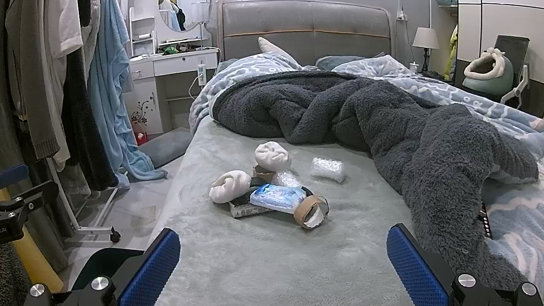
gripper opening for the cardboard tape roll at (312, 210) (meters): 0.05
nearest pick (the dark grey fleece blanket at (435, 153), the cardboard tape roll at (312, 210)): dark grey fleece blanket
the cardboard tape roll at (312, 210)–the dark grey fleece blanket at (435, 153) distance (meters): 0.19
